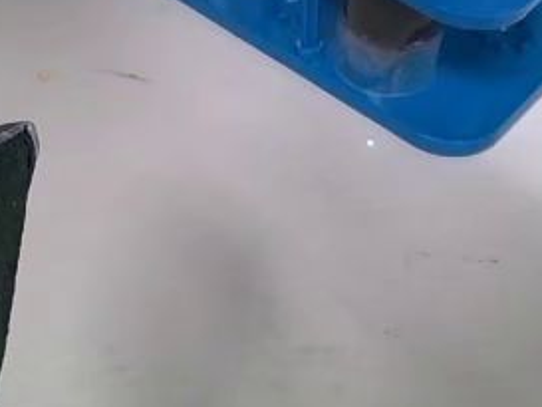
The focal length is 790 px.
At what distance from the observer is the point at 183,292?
0.565ft

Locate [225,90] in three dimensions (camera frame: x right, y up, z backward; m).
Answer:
(-0.013, 0.031, -0.213)

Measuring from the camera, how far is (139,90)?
0.694ft

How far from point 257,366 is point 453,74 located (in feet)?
0.321

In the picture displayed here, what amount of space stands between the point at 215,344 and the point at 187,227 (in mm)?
30

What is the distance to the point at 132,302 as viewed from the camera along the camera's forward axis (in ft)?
0.557

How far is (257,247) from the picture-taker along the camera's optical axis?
180mm

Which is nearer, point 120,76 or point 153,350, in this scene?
point 153,350

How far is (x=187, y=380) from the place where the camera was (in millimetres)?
160

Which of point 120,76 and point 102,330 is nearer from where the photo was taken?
point 102,330

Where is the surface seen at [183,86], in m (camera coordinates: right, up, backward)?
(-0.024, 0.032, -0.213)

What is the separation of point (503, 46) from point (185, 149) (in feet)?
0.305

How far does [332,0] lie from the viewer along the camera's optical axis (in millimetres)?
207

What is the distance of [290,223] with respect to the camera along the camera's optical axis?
7.28 inches

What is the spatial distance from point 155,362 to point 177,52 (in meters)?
0.095

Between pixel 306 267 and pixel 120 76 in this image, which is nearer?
pixel 306 267

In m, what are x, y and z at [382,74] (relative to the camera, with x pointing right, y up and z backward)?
(0.028, 0.033, -0.202)

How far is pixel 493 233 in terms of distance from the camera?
7.29 inches

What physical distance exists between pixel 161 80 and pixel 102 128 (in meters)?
0.023

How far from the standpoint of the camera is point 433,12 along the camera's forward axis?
16.8cm

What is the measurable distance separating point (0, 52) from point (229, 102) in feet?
0.224
